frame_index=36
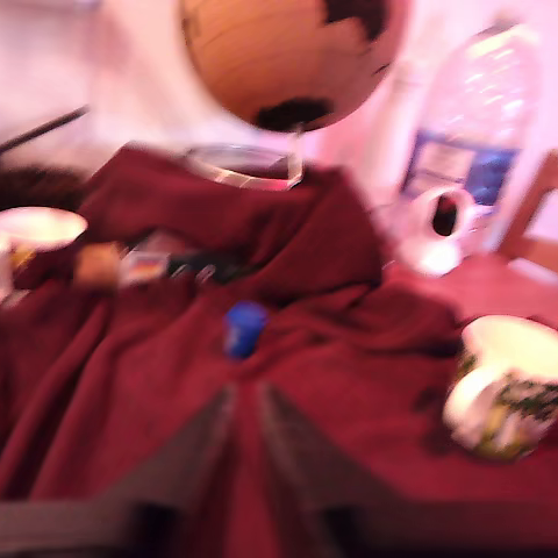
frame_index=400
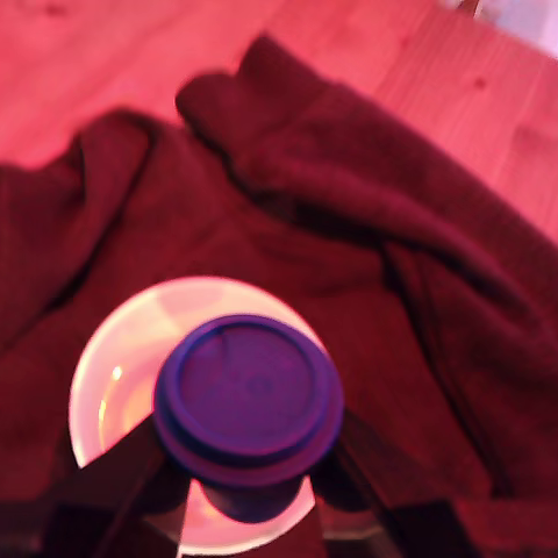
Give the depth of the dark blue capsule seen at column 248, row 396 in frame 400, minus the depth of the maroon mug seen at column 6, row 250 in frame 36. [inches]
-14.0 inches
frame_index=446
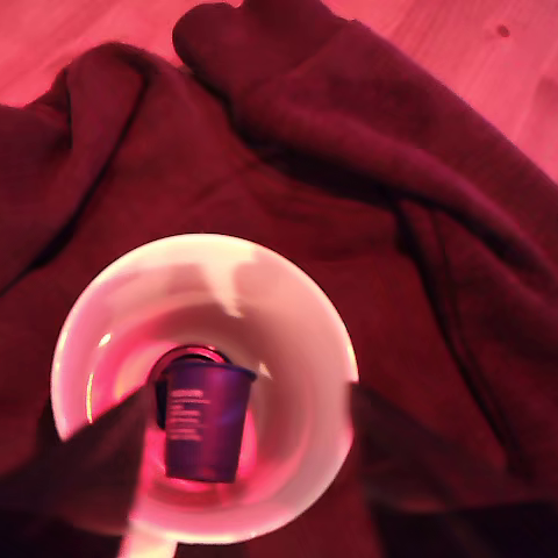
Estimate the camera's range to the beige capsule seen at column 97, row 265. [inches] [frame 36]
approx. 20.2 inches
